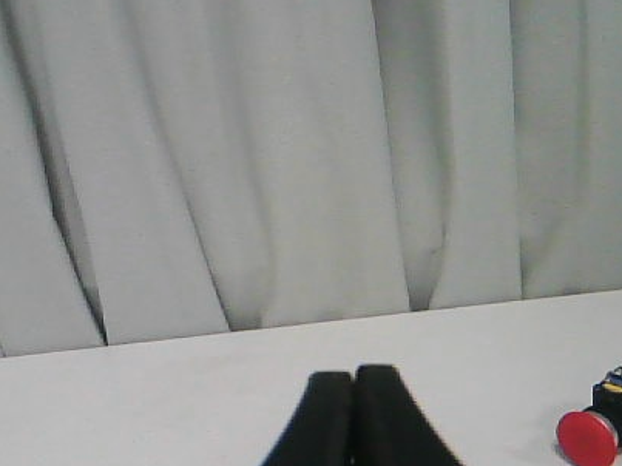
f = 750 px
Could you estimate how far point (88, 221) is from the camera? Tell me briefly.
Point (88, 221) sits 0.663 meters from the camera.

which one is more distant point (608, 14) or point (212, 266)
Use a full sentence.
Checking point (608, 14) against point (212, 266), the farther from the camera turns out to be point (212, 266).

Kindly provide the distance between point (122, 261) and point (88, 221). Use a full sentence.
The vector from point (122, 261) to point (88, 221) has a length of 0.046 meters.

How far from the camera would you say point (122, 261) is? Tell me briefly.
The image puts point (122, 261) at a depth of 0.681 meters.

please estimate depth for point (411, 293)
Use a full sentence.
The estimated depth of point (411, 293) from the camera is 0.710 meters.

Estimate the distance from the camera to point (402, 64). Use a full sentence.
From where the picture was taken, point (402, 64) is about 0.627 meters away.

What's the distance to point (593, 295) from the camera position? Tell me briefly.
The camera sees point (593, 295) at a depth of 0.703 meters.

